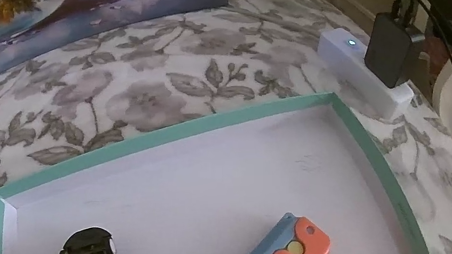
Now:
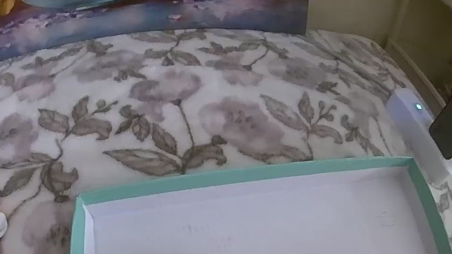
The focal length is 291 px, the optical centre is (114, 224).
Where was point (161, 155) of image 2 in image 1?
[69, 148]
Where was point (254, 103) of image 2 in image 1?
[160, 82]
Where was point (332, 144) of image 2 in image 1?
[241, 101]
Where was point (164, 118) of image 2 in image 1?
[76, 116]
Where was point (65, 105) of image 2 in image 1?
[4, 122]
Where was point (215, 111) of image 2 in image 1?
[120, 99]
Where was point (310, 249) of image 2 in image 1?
[204, 205]
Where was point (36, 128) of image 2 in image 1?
out of view
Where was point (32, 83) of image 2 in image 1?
out of view
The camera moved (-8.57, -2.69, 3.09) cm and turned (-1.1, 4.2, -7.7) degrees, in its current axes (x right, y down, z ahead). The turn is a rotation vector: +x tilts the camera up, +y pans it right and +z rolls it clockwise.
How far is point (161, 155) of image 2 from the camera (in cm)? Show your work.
In image 1: (69, 148)
Lens distortion: small
Corrected for the turn = (69, 148) rotated by (1.1, -4.2, 7.7) degrees = (58, 134)
Parallax in x = 58 - 161 = -103 px
Pixels from centre = 58 - 114 = -56 px
Depth = (focal length * move right - pixels from centre * move ahead) / parallax = (291 * (-8.57) - (-56) * 3.09) / (-103) = (-2493.87 - (-173.04)) / (-103) = -2320.83 / (-103) = 22.5 cm
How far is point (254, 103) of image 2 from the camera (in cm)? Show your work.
In image 1: (160, 82)
Lens distortion: too large to triangulate
Estimated depth ≈ 23.0 cm
